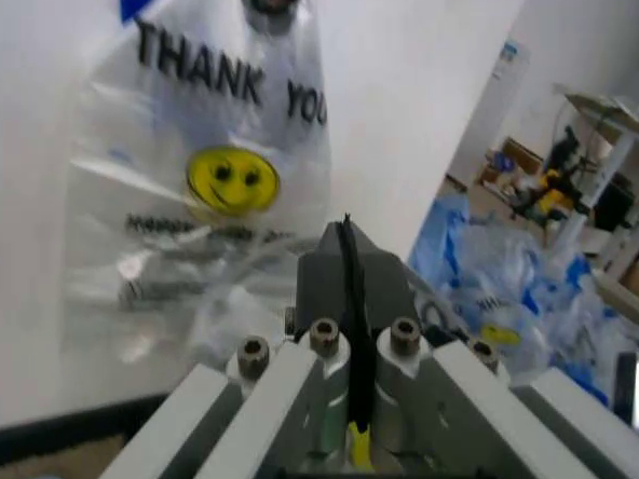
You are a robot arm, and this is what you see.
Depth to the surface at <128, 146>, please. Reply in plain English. The camera is separated from the surface at <128, 146> by 348 mm.
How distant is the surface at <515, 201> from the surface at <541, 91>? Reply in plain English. As the crow flies, the surface at <541, 91> to the surface at <515, 201> is 800 mm.
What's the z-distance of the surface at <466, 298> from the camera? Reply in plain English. The distance between the lens and the surface at <466, 298> is 939 mm.
